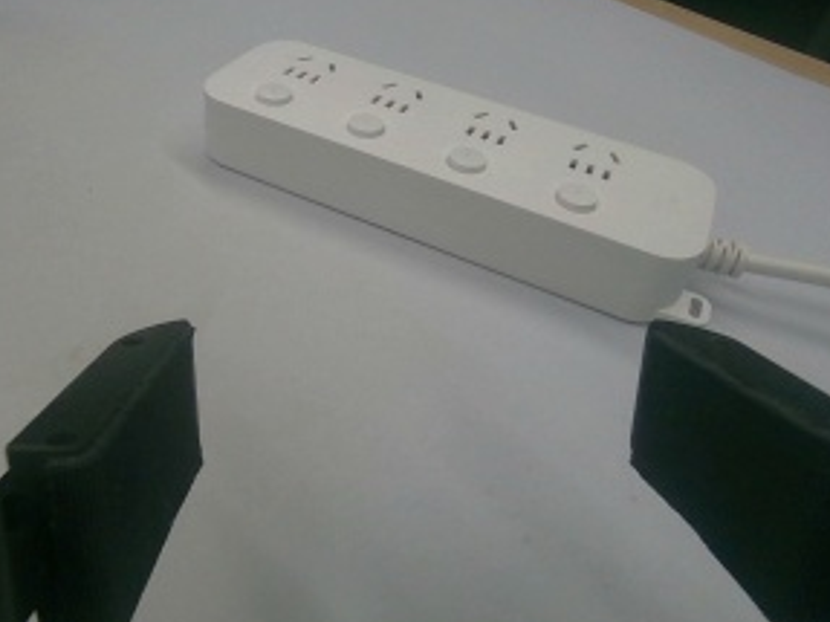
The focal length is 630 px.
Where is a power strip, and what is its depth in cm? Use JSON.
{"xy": [553, 203], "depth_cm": 22.1}
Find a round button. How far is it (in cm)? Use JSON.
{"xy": [464, 160], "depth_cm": 23.2}
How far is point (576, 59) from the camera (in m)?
0.387
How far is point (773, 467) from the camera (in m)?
0.073
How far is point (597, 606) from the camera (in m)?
0.159
